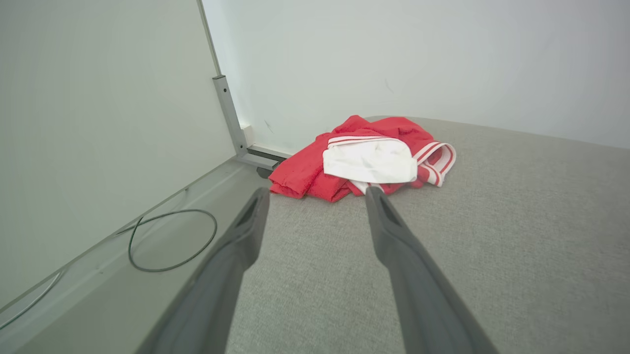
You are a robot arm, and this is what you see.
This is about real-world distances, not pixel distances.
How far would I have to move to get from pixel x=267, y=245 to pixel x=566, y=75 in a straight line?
A string stretched from pixel x=267, y=245 to pixel x=566, y=75 would measure 66.1 cm.

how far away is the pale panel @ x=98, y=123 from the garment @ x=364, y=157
The garment @ x=364, y=157 and the pale panel @ x=98, y=123 sit about 64.6 cm from each other.

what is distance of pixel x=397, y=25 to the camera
Pixel x=397, y=25 appears at a camera distance of 54.9 cm.

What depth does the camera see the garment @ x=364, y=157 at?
The garment @ x=364, y=157 sits 28.0 cm from the camera.

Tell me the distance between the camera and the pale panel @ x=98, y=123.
The pale panel @ x=98, y=123 is at a depth of 54.5 cm.

